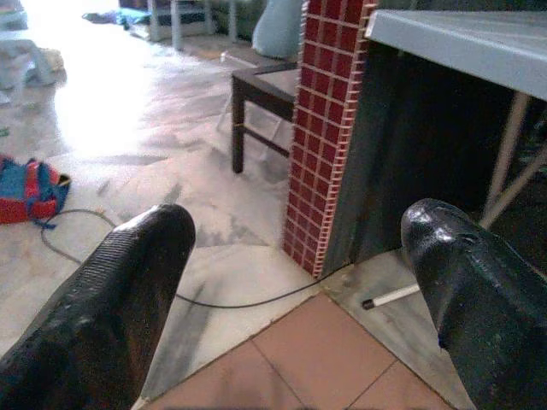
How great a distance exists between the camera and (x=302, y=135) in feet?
2.763

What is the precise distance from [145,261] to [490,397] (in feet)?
0.235

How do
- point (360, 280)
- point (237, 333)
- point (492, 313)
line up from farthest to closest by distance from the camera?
point (360, 280)
point (237, 333)
point (492, 313)

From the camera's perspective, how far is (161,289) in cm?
8.0

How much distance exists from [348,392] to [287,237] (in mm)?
442

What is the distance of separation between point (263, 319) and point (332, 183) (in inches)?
15.72

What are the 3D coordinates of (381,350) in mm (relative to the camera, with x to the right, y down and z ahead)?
(264, 367, 870)

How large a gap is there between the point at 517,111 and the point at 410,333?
1.912ft

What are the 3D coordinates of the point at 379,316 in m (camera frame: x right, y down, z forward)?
(0.282, 0.305, 0.945)

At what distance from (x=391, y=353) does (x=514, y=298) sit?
916mm

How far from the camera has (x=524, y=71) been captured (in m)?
0.416

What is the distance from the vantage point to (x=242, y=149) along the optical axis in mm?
1376

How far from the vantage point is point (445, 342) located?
0.079m

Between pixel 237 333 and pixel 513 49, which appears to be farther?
pixel 237 333

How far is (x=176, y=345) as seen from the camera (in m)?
0.850

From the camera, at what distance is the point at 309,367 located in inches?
32.67

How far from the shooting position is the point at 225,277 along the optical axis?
101.4 centimetres

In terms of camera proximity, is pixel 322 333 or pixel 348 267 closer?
pixel 322 333

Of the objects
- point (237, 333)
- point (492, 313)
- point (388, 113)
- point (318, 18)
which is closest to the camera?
point (492, 313)

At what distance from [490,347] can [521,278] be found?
14mm

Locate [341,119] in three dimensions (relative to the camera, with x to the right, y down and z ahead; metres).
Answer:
(0.136, -0.177, 0.726)

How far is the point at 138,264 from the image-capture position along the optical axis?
68mm
